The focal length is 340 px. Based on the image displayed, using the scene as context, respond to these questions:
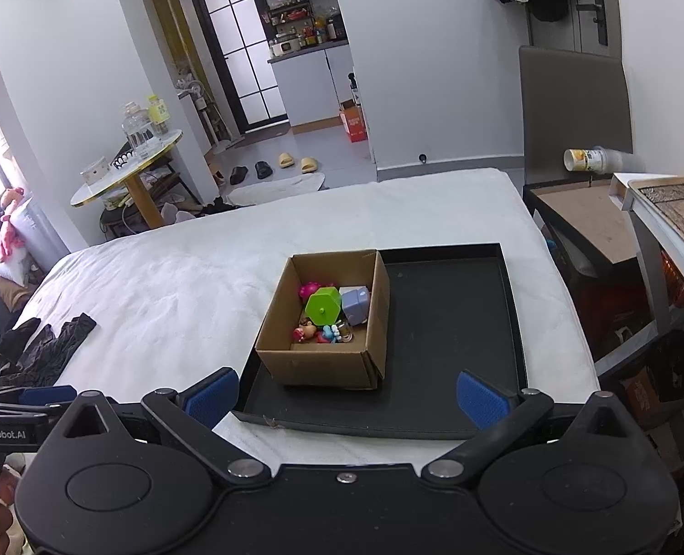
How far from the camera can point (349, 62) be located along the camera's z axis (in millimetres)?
2312

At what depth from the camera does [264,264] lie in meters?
0.741

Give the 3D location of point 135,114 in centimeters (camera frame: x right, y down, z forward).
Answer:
(-71.3, -57.0, 91.8)

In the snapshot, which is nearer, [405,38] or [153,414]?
[153,414]

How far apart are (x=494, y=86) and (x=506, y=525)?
5.968 ft

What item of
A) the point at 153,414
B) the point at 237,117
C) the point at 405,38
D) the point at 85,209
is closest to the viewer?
the point at 153,414

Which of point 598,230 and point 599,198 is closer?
point 598,230

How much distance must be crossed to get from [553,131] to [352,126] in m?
1.736

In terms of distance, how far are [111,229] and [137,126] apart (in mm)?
906

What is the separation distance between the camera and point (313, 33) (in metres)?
2.391

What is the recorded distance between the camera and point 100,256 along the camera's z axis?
3.459ft

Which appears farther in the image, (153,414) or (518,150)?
(518,150)

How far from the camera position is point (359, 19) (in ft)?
4.174

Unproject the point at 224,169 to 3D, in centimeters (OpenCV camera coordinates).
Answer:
(-94.9, -87.7, 255.1)

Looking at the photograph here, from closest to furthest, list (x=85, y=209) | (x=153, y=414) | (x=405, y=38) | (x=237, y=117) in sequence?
1. (x=153, y=414)
2. (x=405, y=38)
3. (x=85, y=209)
4. (x=237, y=117)

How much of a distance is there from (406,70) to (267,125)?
2137 mm

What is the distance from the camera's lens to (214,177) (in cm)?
225.5

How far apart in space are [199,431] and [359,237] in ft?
2.220

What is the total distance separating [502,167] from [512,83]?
1.569 ft

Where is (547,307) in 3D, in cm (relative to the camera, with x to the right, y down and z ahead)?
(32.3, 4.5, 46.4)

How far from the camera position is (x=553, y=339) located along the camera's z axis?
0.424 meters

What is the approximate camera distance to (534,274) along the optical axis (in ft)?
1.715

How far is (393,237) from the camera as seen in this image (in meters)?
0.699
